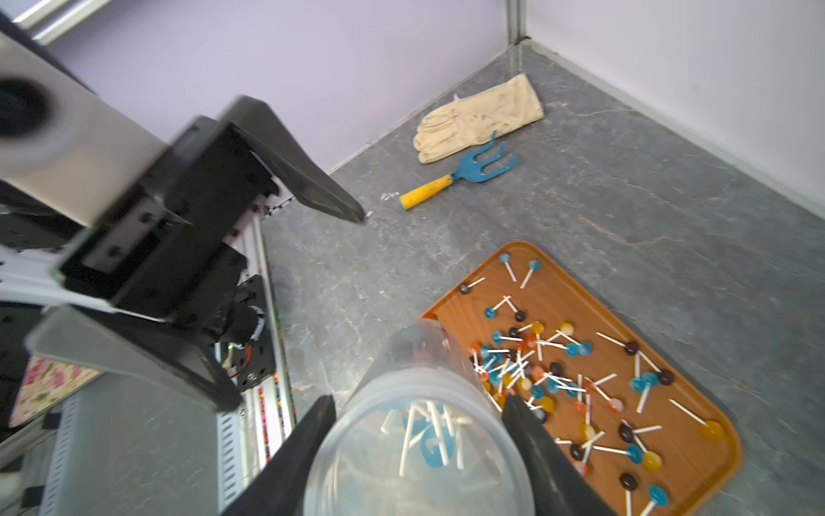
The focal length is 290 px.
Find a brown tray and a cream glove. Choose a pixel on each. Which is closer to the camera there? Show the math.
Brown tray: pixel (700, 463), depth ~ 28.1 cm
Cream glove: pixel (459, 126), depth ~ 57.8 cm
Comparison: 28.1 < 57.8
Closer to the camera: brown tray
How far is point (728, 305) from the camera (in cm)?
32.9
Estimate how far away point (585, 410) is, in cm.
32.3
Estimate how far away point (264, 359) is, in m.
0.49
